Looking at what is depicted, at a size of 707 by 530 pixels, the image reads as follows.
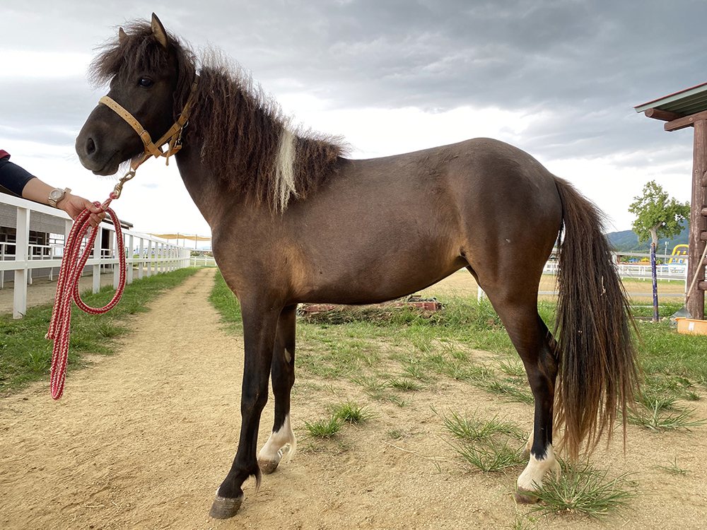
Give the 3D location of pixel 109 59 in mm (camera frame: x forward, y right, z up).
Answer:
(2199, -1332, 1120)

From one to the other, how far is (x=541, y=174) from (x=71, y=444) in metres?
3.18

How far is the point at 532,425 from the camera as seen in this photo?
287 cm

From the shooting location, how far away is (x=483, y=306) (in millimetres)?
7090

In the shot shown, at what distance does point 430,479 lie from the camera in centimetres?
216

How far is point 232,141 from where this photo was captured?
2.24 metres

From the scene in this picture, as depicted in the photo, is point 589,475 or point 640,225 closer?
point 589,475

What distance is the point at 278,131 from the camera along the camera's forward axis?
2.35m

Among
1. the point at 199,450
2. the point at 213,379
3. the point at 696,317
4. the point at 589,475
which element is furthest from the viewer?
the point at 696,317

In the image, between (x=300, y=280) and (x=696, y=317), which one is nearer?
(x=300, y=280)

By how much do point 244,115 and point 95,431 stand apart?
226 centimetres

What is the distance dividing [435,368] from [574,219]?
242 centimetres

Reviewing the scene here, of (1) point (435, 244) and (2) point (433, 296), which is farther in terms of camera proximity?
(2) point (433, 296)

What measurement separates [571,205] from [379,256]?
3.62 feet

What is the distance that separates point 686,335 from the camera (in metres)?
5.68

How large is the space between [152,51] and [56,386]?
185 centimetres

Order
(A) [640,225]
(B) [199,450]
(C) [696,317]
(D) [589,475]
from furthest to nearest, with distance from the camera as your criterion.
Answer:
(A) [640,225]
(C) [696,317]
(B) [199,450]
(D) [589,475]

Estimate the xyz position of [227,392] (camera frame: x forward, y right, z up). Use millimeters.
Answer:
(3496, -1094, -1107)

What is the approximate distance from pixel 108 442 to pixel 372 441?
1665 mm

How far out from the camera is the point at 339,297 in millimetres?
2207

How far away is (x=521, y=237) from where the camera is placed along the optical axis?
202cm

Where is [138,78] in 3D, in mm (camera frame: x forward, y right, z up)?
(2162, -1151, 1003)

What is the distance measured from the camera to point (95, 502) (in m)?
1.94
